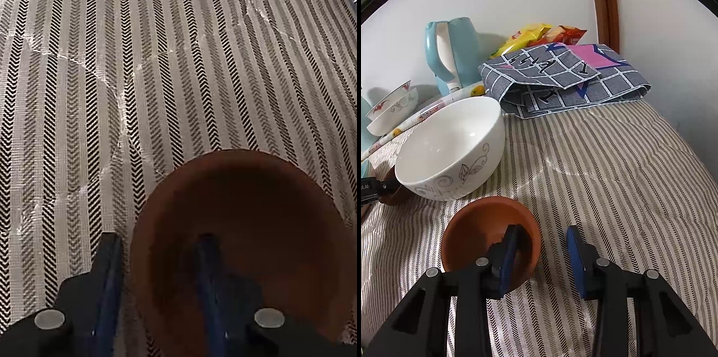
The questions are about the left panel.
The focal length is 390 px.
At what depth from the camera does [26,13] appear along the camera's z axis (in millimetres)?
155

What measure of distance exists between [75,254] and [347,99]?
14.9cm

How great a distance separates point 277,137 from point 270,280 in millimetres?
65

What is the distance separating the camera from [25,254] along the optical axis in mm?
120

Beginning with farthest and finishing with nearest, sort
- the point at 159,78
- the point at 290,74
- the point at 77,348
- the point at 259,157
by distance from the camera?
the point at 290,74, the point at 159,78, the point at 259,157, the point at 77,348

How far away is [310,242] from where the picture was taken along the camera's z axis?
0.122m

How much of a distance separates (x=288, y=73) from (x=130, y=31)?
0.255 feet

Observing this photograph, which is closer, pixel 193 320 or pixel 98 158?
pixel 193 320

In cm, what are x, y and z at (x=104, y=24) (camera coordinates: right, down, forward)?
(-3.3, -6.9, 16.4)

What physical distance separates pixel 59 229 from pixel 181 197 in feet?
0.147

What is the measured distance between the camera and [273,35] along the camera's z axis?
18.8 cm

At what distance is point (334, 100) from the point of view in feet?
0.594

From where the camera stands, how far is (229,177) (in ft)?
0.389

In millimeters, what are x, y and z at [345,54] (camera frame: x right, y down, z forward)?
(95, -68, 198)

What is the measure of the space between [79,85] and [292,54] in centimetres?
10.9

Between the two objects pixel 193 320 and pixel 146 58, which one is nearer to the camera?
pixel 193 320

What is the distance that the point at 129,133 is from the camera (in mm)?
147

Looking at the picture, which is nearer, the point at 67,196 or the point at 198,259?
the point at 198,259

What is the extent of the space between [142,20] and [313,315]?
0.466 ft

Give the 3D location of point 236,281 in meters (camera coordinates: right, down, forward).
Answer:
(0.014, 0.025, 0.093)

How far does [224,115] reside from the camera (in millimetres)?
160

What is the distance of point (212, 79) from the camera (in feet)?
0.546

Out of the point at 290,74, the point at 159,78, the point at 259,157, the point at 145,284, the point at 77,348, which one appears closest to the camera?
the point at 77,348
